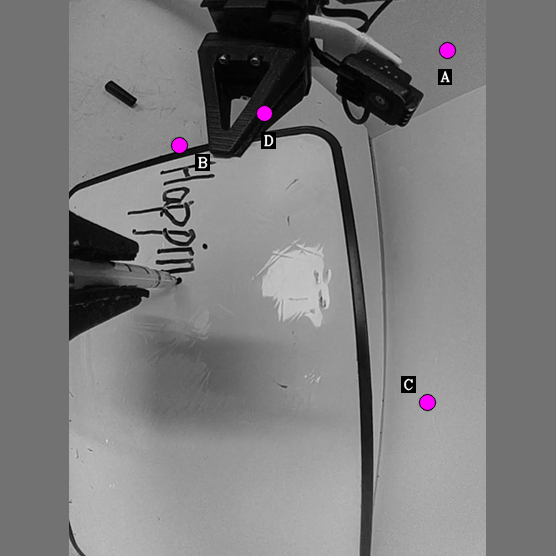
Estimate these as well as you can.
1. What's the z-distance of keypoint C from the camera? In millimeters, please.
About 451 millimetres.
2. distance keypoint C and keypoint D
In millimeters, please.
Estimated: 516 millimetres.
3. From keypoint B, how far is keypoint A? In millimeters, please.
Looks like 643 millimetres.
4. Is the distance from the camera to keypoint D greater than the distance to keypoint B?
No
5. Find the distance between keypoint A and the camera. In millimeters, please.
Keypoint A sits about 481 millimetres away.
